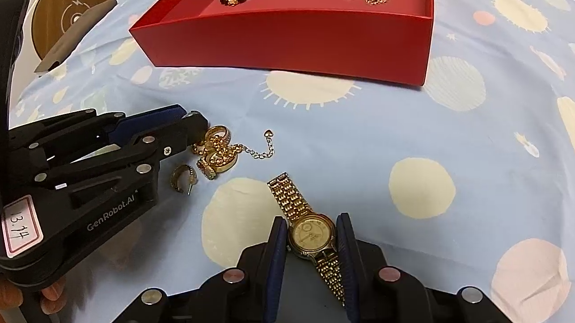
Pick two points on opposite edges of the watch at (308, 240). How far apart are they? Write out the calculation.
Actual span ≈ 2.2 cm
Endpoints: (295, 253), (331, 219)
Span in pixels = √((331 − 295)² + (253 − 219)²) = 50 px
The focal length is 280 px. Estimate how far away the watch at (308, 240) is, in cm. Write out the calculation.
Distance from the camera = focal length × actual span / span in pixels = 280 × 2.2 / 50 = 12.3 cm
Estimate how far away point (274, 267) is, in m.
0.085
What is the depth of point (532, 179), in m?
0.115
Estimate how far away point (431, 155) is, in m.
0.136
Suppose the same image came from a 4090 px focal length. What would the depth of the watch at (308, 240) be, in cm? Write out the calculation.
Distance from the camera = focal length × actual span / span in pixels = 4090 × 2.2 / 50 = 180.0 cm
